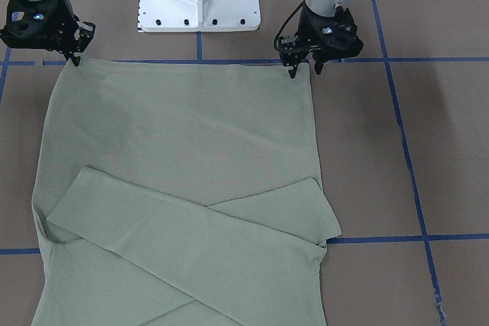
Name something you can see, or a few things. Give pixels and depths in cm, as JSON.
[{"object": "olive green long-sleeve shirt", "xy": [184, 231], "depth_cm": 84.0}]
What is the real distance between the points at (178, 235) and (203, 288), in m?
0.104
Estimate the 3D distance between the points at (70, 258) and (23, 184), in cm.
17.7
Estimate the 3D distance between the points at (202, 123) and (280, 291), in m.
0.353
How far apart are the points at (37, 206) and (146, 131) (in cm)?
24.0
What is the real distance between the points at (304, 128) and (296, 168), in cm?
9.1
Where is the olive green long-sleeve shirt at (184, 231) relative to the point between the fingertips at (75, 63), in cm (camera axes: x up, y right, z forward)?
-31.4, 21.8, -7.8
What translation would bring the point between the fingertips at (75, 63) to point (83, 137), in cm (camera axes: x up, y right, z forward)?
-14.1, 1.7, -0.3
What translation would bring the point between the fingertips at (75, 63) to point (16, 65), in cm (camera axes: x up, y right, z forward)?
0.9, -13.8, 5.4
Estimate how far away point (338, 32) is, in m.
0.806
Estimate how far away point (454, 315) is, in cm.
80.8
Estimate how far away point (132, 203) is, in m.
0.858
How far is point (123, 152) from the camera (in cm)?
89.9
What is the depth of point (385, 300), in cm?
80.9
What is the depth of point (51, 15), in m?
0.739
